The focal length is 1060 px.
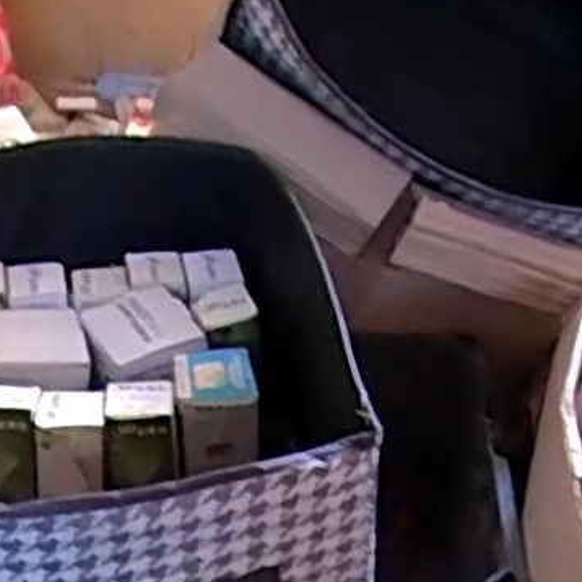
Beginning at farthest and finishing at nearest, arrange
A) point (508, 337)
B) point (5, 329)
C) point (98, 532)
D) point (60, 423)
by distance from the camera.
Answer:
point (508, 337) > point (5, 329) > point (60, 423) > point (98, 532)

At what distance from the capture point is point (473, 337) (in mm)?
1019

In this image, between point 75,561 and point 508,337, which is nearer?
point 75,561

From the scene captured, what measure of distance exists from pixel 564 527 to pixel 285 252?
1.094 feet

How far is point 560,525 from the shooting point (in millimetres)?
735

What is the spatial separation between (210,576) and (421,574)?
433mm

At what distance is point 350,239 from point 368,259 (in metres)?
0.03

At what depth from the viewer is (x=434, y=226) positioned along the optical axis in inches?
37.47

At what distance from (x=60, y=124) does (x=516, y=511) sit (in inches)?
60.96

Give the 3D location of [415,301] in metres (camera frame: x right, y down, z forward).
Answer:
(0.117, 0.010, 0.997)

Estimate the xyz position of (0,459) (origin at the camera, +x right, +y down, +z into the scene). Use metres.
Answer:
(-0.222, 0.129, 0.805)

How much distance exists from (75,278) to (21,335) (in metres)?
0.10

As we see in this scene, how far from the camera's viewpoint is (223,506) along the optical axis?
607mm

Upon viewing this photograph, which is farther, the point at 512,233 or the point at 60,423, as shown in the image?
the point at 512,233

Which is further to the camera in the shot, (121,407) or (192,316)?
(192,316)

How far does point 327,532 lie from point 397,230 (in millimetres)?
374

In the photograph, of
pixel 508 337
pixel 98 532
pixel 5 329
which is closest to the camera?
pixel 98 532

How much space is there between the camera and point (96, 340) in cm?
92.2

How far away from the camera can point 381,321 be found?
1025 millimetres

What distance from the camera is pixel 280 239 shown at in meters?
0.92

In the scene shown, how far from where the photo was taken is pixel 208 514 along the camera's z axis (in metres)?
0.61

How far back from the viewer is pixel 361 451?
0.63 m

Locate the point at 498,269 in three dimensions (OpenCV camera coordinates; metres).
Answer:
(0.189, -0.020, 0.972)
